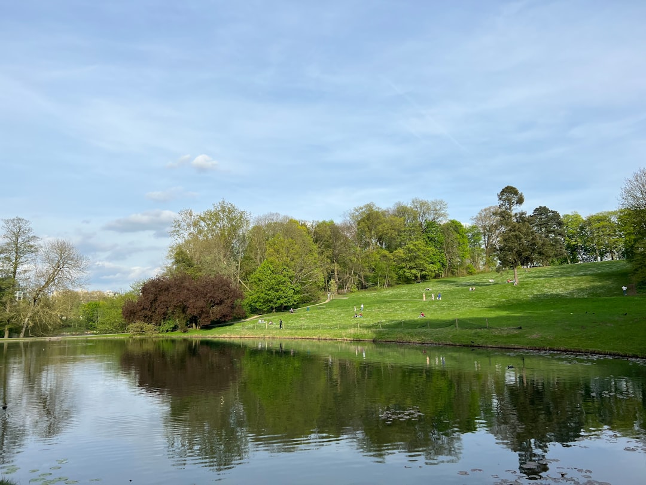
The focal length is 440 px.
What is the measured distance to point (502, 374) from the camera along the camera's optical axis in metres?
26.2

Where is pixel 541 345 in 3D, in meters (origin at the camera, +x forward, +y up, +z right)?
(37.12, -8.63, 18.29)

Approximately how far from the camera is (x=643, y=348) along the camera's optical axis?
31547mm

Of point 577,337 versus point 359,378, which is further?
point 577,337

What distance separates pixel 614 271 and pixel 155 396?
78.7 m

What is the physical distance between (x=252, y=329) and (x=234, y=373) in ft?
131

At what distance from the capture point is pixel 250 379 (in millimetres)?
28250

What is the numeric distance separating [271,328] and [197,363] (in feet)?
103

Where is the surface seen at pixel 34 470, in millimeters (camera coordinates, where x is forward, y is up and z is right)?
(12789, -6577, -8319)

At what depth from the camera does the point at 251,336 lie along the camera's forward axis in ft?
219

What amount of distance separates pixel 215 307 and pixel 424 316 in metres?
37.6

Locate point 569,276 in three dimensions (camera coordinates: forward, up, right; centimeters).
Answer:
(7869, -599, 4365)

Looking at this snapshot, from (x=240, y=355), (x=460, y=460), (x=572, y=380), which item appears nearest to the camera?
(x=460, y=460)

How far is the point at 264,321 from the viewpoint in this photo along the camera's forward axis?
3002 inches

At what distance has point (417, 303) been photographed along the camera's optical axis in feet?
243

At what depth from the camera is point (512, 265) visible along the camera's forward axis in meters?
73.4

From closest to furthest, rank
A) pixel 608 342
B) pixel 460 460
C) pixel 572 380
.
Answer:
pixel 460 460, pixel 572 380, pixel 608 342

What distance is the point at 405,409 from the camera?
61.0ft

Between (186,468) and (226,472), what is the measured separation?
4.36 ft

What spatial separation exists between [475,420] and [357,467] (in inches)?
260

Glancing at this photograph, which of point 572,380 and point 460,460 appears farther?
point 572,380

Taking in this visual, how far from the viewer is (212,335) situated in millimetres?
71562
